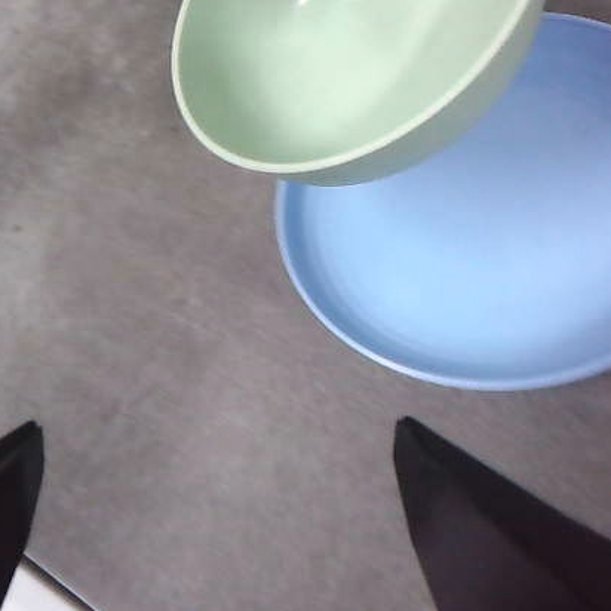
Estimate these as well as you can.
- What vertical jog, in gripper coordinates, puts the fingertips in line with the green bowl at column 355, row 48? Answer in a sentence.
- In the gripper's own frame, the vertical correction needed to align with the green bowl at column 355, row 48 is 6.2 centimetres up.
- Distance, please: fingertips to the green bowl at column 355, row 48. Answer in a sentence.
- It measures 21.1 centimetres.
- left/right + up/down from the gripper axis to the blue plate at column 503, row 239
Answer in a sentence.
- The gripper should go 13.8 centimetres to the right and 2.7 centimetres down.
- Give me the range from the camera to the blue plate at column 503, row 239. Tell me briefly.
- Close to 32.6 centimetres.
